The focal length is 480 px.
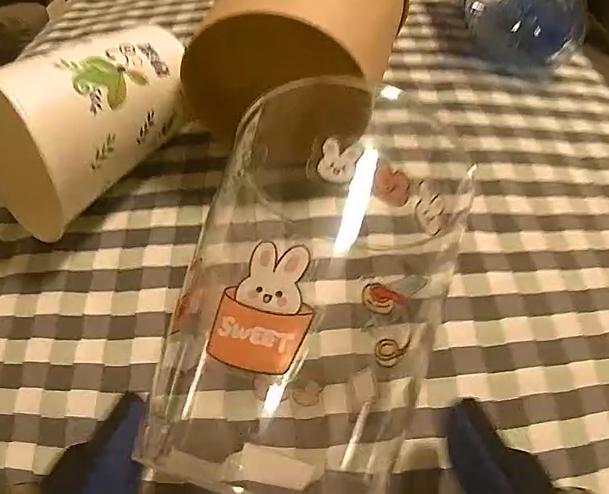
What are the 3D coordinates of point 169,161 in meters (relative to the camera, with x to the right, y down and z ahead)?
(-0.058, -0.037, 0.201)

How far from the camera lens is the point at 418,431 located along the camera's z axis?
0.422 ft

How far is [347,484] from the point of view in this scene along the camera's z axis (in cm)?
8.2

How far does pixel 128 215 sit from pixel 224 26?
82mm

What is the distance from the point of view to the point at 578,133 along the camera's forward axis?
0.703 ft

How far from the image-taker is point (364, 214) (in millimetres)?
96

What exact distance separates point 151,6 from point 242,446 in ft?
1.103

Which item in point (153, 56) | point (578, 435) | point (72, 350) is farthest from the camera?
point (153, 56)

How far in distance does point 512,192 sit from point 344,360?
13.6 centimetres

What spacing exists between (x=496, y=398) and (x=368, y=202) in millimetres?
80

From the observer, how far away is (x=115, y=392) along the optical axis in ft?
0.448

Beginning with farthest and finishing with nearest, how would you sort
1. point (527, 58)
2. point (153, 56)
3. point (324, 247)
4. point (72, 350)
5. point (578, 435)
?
point (527, 58) > point (153, 56) > point (72, 350) > point (578, 435) > point (324, 247)

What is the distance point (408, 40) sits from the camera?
0.268m

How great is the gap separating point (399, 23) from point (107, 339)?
0.593 ft

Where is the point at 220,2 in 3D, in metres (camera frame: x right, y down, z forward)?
(-0.031, -0.091, 0.161)

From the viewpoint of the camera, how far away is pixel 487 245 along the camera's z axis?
17.0cm

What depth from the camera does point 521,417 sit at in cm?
12.9

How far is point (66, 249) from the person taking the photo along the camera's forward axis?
0.172 meters

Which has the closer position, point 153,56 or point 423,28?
point 153,56

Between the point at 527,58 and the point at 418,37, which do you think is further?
the point at 418,37

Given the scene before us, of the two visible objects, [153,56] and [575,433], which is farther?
[153,56]

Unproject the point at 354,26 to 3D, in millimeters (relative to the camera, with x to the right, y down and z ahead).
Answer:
(18, -77, 156)

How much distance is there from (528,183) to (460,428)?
131 millimetres
